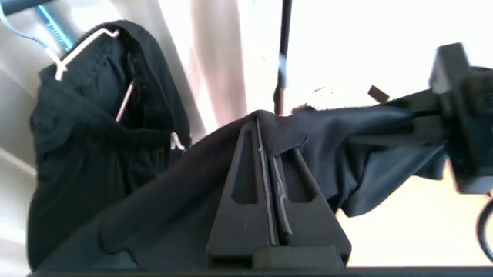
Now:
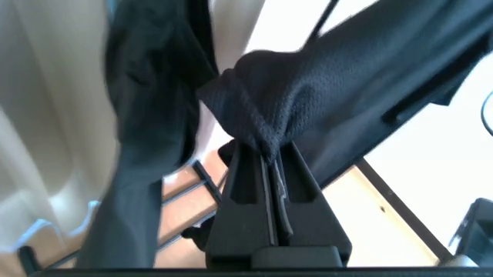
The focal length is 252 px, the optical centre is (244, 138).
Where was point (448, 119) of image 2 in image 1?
out of view
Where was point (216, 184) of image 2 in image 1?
hidden
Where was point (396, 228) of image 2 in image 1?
out of view
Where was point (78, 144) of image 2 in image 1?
hidden
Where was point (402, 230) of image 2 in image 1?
out of view
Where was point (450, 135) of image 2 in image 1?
out of view
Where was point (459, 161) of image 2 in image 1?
out of view
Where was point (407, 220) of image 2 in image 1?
out of view
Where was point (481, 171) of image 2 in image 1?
out of view
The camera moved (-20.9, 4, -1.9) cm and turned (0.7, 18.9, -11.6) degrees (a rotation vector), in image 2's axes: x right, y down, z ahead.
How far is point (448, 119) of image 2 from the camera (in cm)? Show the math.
Same point in image 1: out of view, so can't triangulate
Depth: about 123.8 cm
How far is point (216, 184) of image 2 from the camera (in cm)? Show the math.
Same point in image 1: hidden, so can't triangulate
Depth: about 131.2 cm
